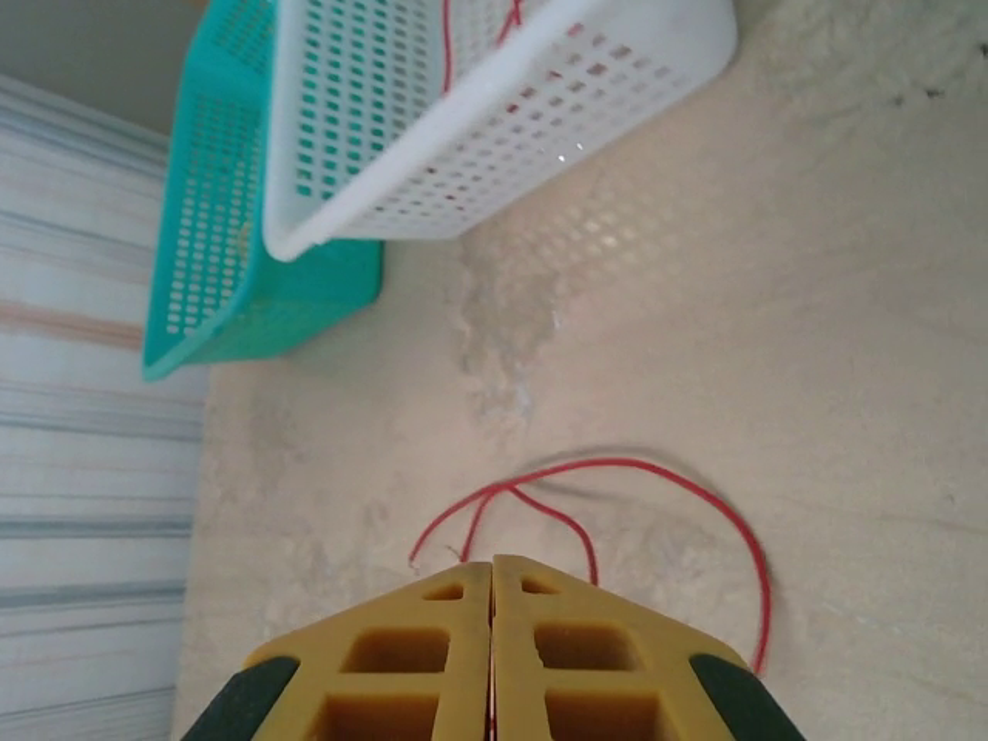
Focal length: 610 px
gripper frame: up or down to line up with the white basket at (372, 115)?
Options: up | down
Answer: up
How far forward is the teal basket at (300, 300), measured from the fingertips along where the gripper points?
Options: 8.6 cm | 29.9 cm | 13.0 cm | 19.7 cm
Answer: 29.9 cm
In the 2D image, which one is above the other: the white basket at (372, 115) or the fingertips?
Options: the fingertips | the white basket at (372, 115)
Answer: the white basket at (372, 115)
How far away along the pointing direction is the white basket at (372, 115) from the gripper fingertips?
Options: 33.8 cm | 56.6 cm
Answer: 33.8 cm
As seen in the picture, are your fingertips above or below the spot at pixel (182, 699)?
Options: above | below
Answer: above
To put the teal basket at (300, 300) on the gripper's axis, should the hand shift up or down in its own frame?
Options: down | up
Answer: down
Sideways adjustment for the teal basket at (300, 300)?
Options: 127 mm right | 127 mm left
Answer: 127 mm left
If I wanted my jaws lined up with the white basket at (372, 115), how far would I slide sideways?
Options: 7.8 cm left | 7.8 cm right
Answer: 7.8 cm left
